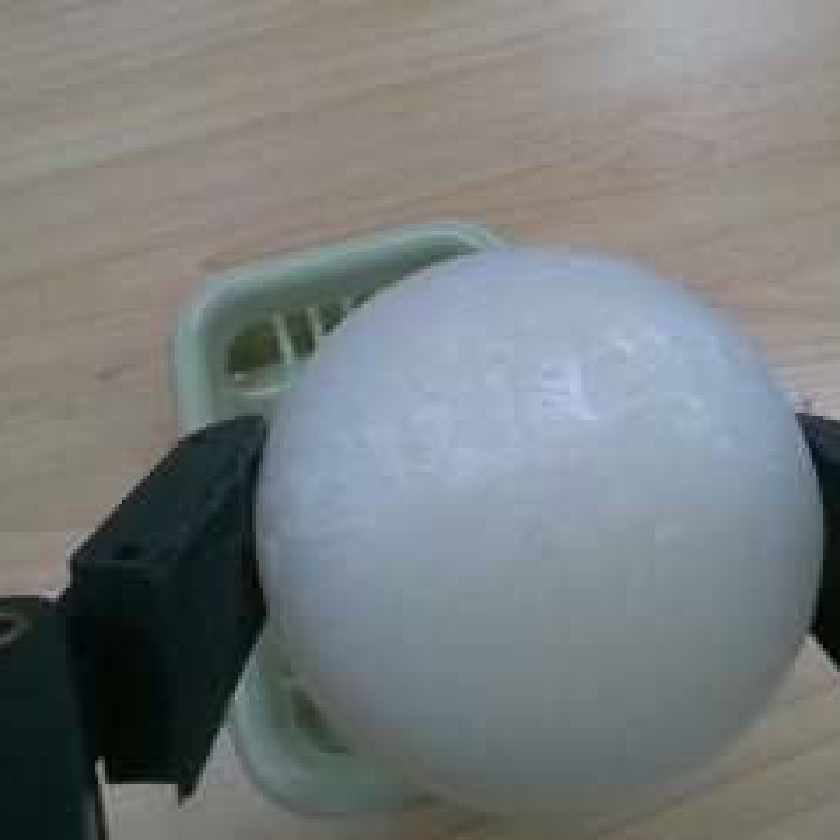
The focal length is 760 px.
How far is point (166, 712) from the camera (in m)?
0.070
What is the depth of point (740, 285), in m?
0.215
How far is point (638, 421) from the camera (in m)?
0.075
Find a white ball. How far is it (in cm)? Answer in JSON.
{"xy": [540, 498], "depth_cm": 7.3}
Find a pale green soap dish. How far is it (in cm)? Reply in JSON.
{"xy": [260, 313], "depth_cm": 18.6}
